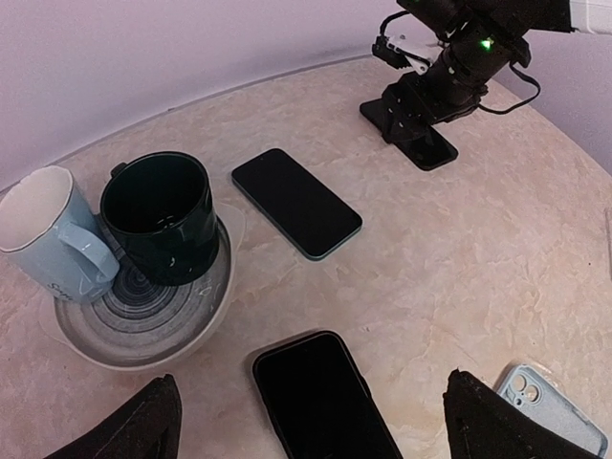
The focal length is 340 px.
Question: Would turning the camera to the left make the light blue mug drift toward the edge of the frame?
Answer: No

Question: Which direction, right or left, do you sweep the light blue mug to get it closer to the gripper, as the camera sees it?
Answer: Right

